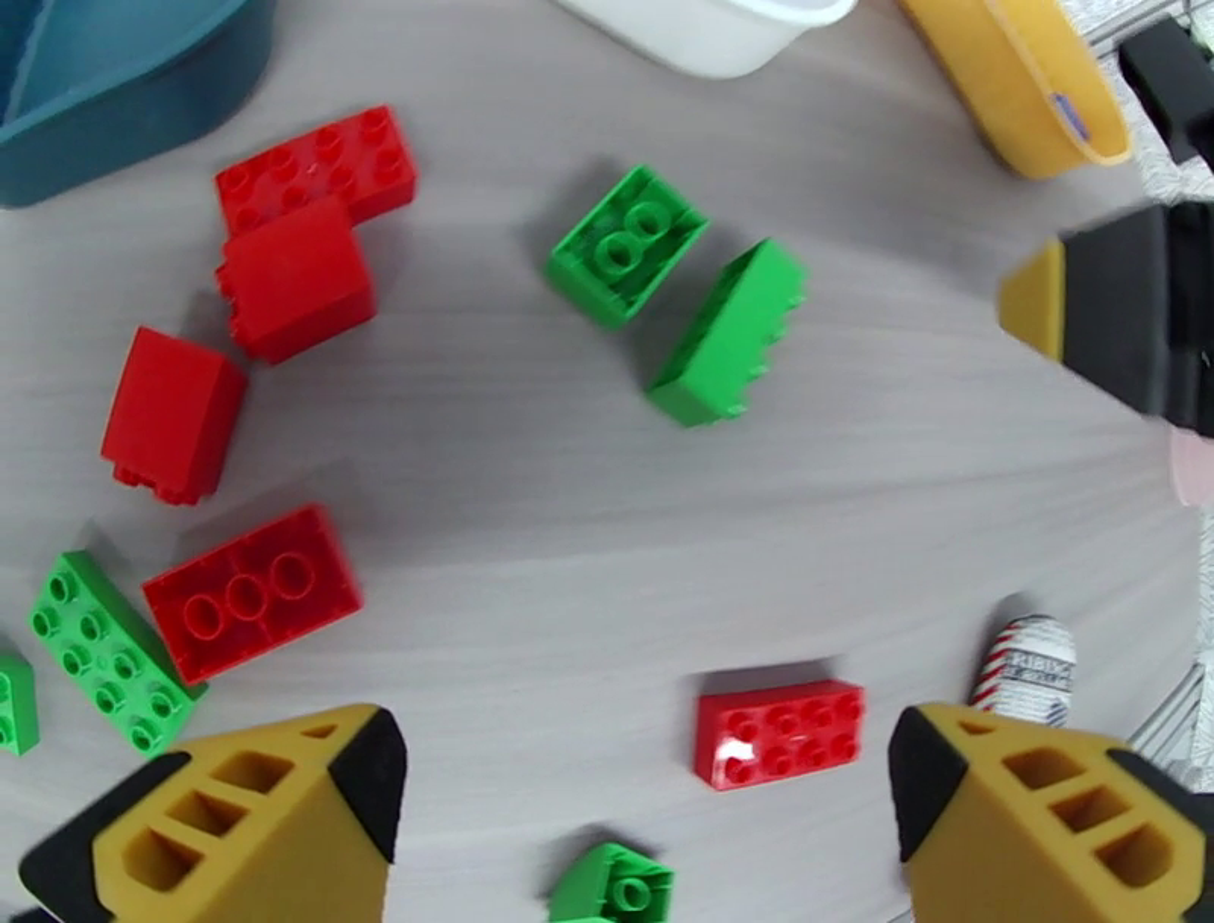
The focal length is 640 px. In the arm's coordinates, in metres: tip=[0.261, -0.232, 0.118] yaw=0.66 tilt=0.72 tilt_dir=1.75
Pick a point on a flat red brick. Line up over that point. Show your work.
Flat red brick: pixel (782, 732)
Where the gripper would land: (498, 649)
Error right in the picture ~ 0.094 m
Error up in the picture ~ -0.035 m
Picture right, in the arm's axes = (cos(yaw), sin(yaw)) = (cos(0.66), sin(0.66)) = (0.790, 0.613)
Picture up, in the arm's axes = (-sin(yaw), cos(yaw)) = (-0.613, 0.790)
Move = error right * picture right + error up * picture up = 0.094 * (0.790, 0.613) + (-0.035) * (-0.613, 0.790) = (0.096, 0.030) m
Goal = tip + move = (0.261, -0.232) + (0.096, 0.030) = (0.357, -0.202) m
Length of the move = sqrt(0.096**2 + 0.030**2) = 0.101 m
Already lined up (within 0.02 m)? 0.101 >= 0.02, so no
